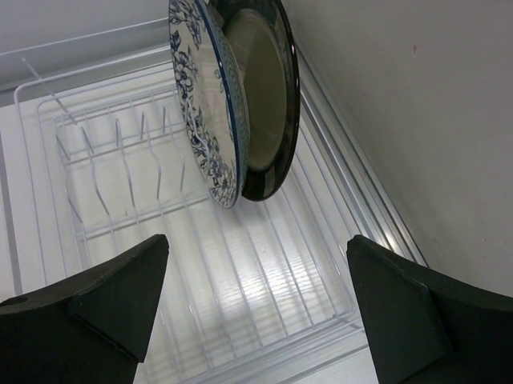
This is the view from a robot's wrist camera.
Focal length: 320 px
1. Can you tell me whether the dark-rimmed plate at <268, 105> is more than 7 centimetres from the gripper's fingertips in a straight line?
Yes
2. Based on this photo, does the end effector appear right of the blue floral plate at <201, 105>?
Yes
